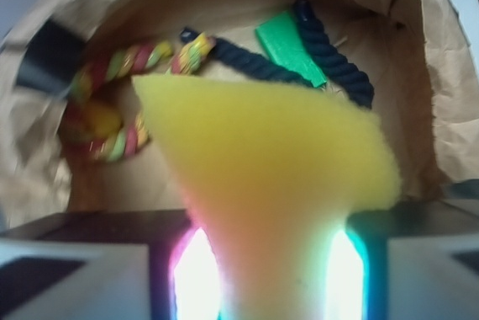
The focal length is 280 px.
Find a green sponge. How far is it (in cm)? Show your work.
Location: (291, 46)
Opposite edges: (270, 18), (302, 77)
Apparent size = √((302 − 270)² + (77 − 18)²) = 67 px
Physical size ≈ 4.5 cm
Distance from the camera = focal length × physical size ÷ apparent size = 280 × 4.5 ÷ 67 = 18.8 cm
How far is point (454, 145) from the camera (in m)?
0.113
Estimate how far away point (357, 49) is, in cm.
18.6
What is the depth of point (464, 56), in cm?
11.1
